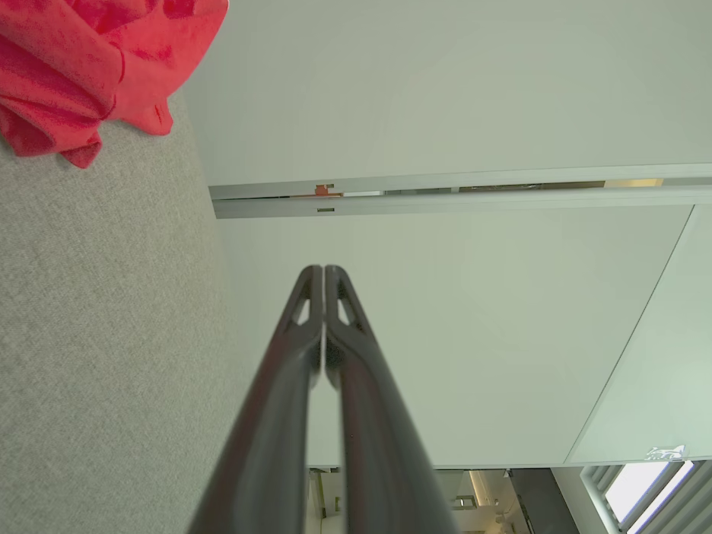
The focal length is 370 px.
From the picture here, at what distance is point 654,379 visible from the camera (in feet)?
3.531

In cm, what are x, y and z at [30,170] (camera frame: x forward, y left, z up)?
(15.4, 15.3, 4.6)

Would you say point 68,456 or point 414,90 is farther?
point 414,90

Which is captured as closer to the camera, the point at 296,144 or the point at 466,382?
the point at 296,144

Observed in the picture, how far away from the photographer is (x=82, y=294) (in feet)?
0.614

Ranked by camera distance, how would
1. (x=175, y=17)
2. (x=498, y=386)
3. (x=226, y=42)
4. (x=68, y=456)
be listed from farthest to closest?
(x=498, y=386) > (x=226, y=42) > (x=175, y=17) > (x=68, y=456)

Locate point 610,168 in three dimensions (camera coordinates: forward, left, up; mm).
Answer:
(742, -478, 187)

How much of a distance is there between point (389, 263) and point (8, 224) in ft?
2.375

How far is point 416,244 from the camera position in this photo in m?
0.808

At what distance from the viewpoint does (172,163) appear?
30.0cm

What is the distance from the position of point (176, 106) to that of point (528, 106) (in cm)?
59.5

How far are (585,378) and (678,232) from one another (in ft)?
1.446

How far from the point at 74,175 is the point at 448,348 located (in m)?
0.923

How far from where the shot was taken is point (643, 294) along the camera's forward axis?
0.915m

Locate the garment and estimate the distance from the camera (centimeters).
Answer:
(52, 56), 11.1 centimeters

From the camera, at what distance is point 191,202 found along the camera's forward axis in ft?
1.109

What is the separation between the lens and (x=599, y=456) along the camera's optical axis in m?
1.277

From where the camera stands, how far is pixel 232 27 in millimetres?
565
